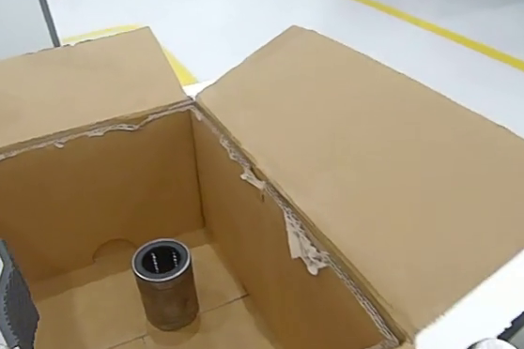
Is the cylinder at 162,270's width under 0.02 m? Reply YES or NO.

NO

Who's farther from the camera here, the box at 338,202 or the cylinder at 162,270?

Probably the cylinder.

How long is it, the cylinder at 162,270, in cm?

8.1 cm, roughly.

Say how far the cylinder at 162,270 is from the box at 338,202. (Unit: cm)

That's roughly 20.0 cm.

